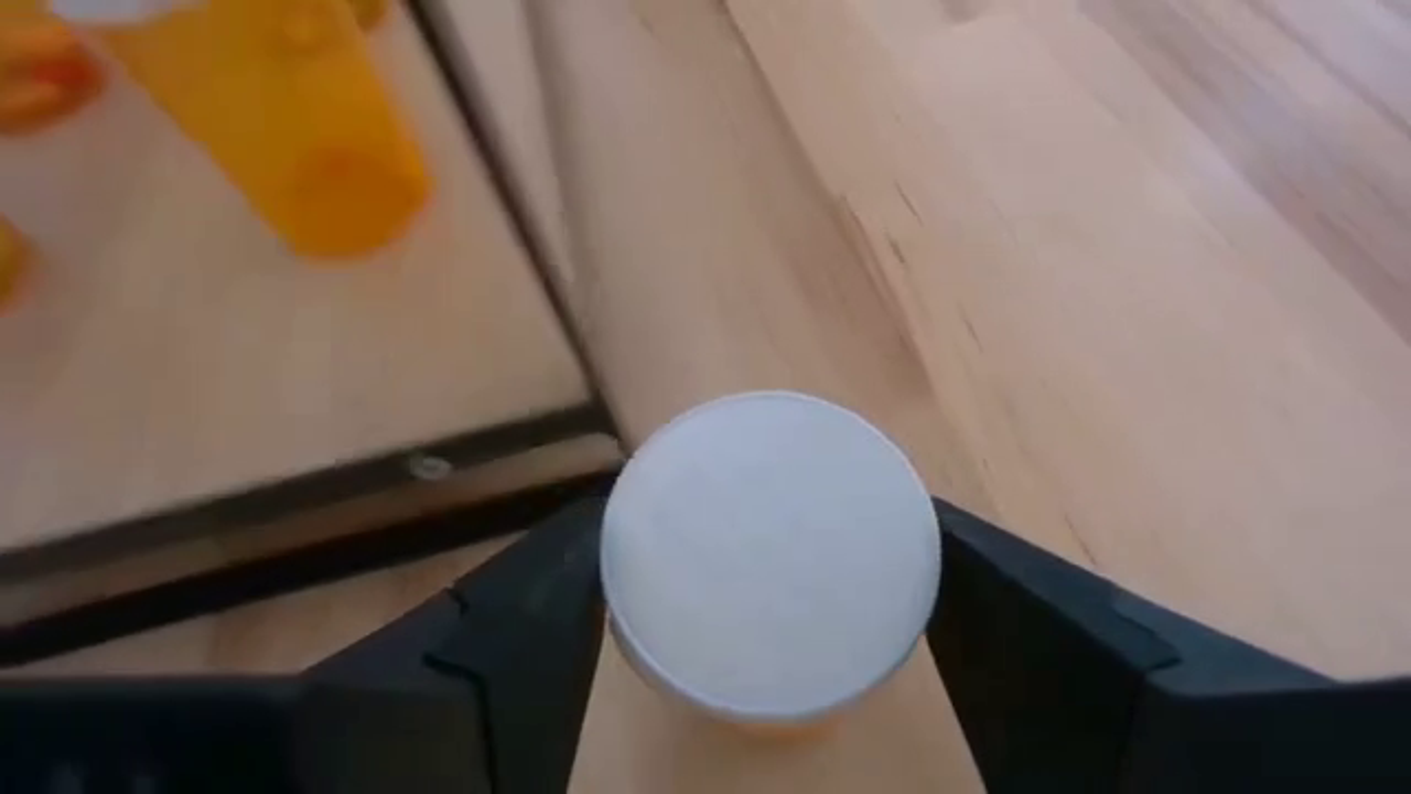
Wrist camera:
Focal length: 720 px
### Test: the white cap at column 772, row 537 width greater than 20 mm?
Yep

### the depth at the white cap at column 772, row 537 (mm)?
About 92 mm

